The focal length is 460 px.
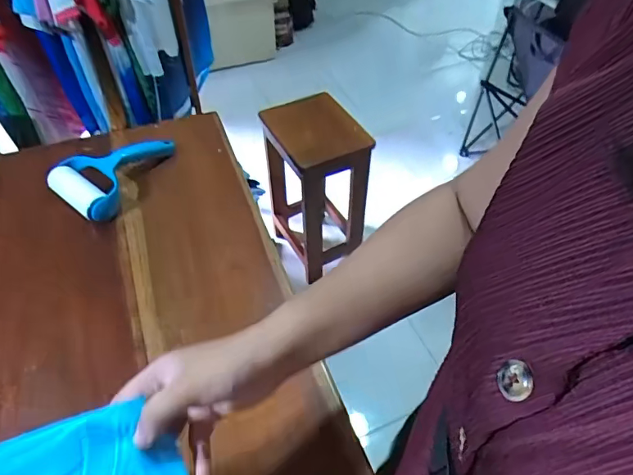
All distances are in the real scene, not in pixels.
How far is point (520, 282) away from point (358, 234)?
4.557 feet

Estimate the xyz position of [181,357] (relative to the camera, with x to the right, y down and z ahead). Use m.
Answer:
(-0.101, 0.090, 0.345)

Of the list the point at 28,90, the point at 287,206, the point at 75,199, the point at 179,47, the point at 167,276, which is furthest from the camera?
the point at 287,206

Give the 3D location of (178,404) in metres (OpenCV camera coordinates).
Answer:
(-0.096, 0.116, 0.320)

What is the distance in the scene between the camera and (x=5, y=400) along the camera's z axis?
0.50 m

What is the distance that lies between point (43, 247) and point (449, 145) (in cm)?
218.4

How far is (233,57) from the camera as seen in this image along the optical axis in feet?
8.39

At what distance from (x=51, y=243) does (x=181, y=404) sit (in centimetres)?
47.2

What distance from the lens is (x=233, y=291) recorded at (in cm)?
64.1

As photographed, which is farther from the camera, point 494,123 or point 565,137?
point 494,123

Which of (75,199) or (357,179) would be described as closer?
(75,199)

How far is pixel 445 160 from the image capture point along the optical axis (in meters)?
2.57

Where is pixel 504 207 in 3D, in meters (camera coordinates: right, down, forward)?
(0.100, -0.016, 0.243)

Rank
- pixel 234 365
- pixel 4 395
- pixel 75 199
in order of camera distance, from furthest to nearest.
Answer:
pixel 75 199
pixel 4 395
pixel 234 365

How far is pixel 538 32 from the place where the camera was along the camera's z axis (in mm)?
1618

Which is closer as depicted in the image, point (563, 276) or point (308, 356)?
point (563, 276)

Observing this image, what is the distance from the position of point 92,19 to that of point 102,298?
2.499 ft

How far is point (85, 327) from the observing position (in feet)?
2.12

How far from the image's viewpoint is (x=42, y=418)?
519 mm

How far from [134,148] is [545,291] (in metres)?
0.66

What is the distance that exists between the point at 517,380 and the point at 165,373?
24.8cm

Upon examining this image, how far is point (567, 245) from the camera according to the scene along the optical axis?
20.5 cm

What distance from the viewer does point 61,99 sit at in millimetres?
1312
